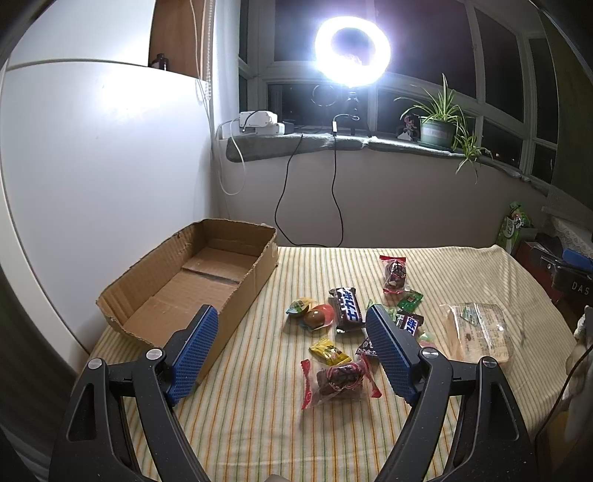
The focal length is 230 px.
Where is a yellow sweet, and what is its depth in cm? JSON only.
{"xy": [330, 352], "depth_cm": 22.9}
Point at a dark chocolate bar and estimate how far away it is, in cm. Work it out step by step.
Position in the image: (347, 310)
Edges: (334, 312), (359, 306)
Size in pixels = √((359 − 334)² + (312 − 306)²) = 26 px
Actual size ≈ 3.2 cm
Depth = focal length × actual size ÷ size in pixels = 230 × 3.2 ÷ 26 = 28.3 cm
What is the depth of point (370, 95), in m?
1.125
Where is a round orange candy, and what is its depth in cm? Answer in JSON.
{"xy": [317, 317], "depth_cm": 27.0}
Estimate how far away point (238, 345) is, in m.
0.245
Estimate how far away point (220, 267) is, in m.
0.370
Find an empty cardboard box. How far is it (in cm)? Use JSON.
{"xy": [193, 286], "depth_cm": 32.8}
